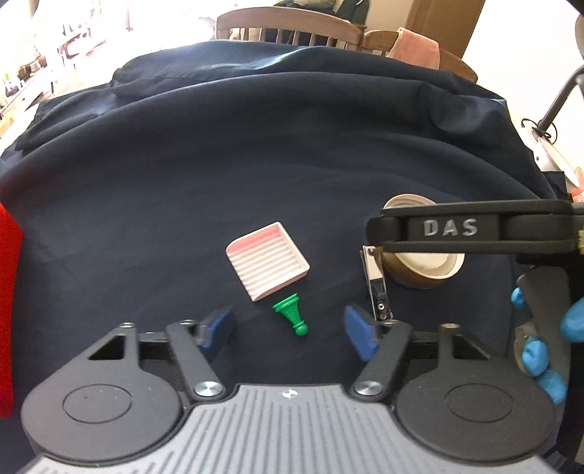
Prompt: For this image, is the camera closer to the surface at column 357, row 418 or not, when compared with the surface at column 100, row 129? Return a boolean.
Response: true

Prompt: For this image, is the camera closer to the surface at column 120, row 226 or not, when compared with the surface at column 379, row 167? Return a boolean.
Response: true

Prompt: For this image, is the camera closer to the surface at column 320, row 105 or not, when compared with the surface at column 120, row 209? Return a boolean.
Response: false

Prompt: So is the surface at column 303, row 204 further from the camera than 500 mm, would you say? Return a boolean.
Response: false

